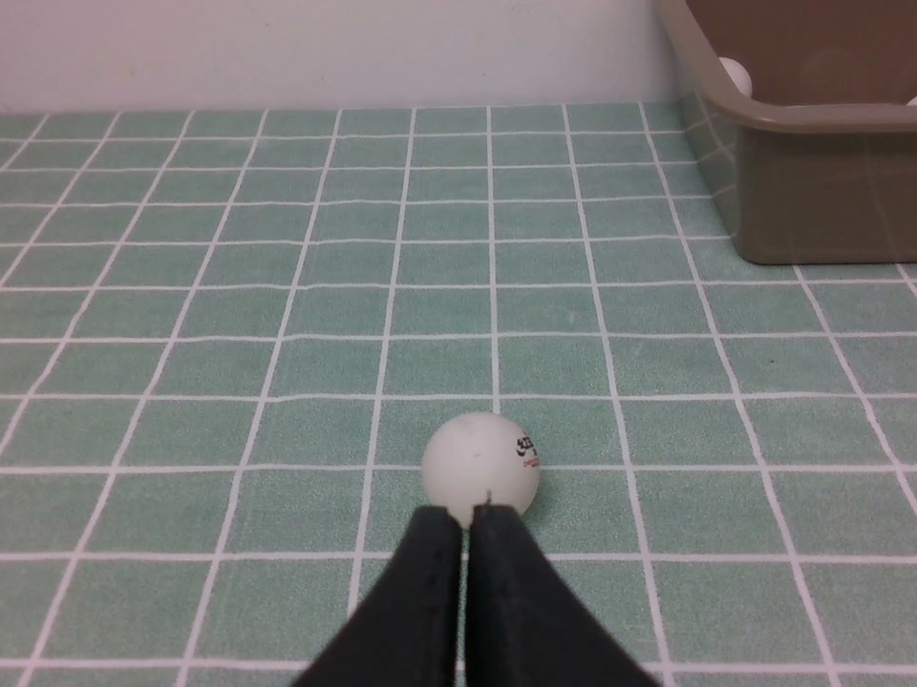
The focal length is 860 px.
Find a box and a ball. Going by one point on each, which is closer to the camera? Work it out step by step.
Box: at (855, 177), depth ≈ 34.8 cm
Ball: at (481, 456), depth ≈ 26.9 cm
Comparison: 26.9 < 34.8
Closer to the camera: ball
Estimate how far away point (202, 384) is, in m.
0.343
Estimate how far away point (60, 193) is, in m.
0.466
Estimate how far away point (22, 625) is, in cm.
26.0
